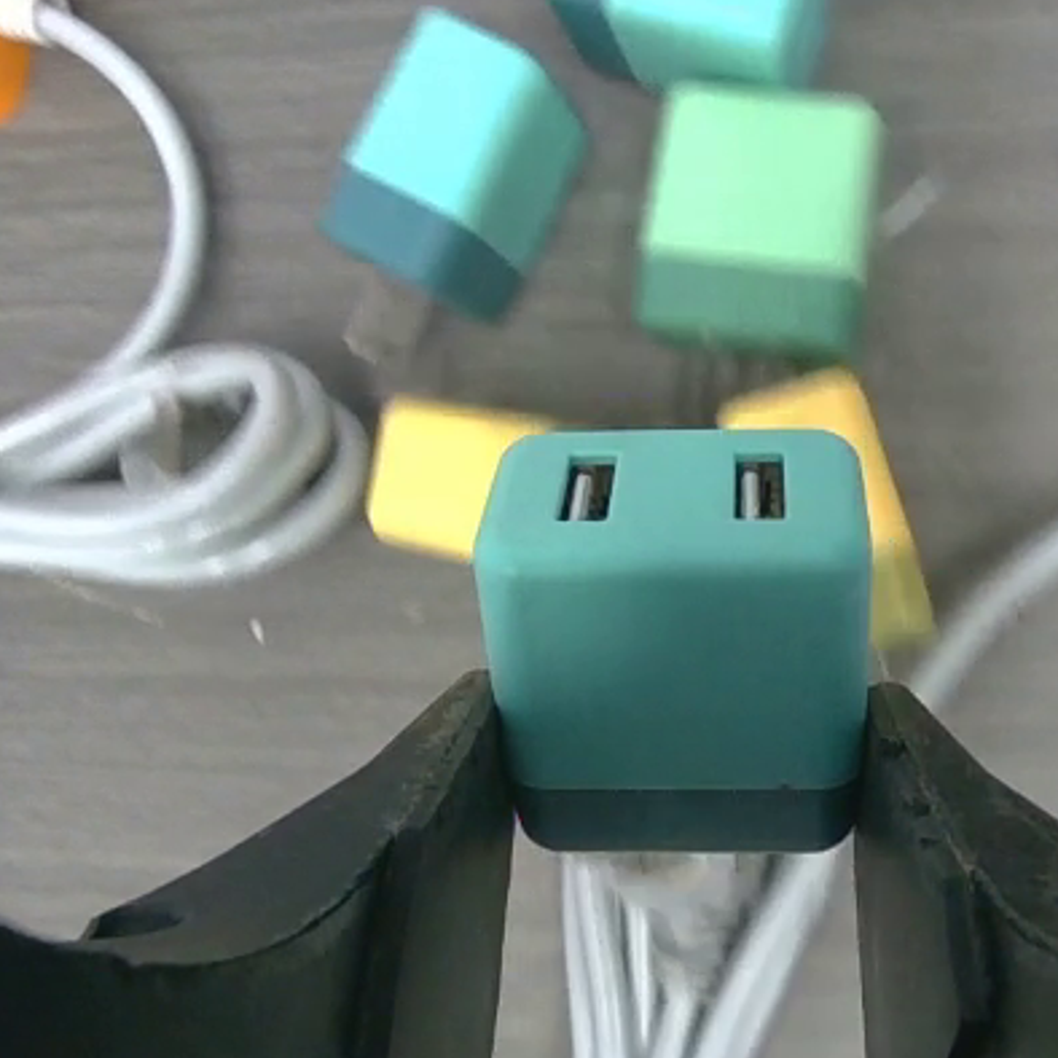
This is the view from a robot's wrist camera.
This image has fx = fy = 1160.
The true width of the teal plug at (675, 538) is 0.039 m.
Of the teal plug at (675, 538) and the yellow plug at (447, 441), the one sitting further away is the yellow plug.
